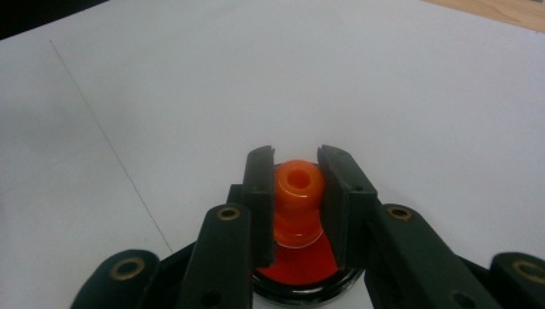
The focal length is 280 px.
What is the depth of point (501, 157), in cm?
15.0
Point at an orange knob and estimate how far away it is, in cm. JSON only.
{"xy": [300, 178], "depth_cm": 9.5}
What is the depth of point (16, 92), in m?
0.246
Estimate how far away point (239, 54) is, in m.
0.242
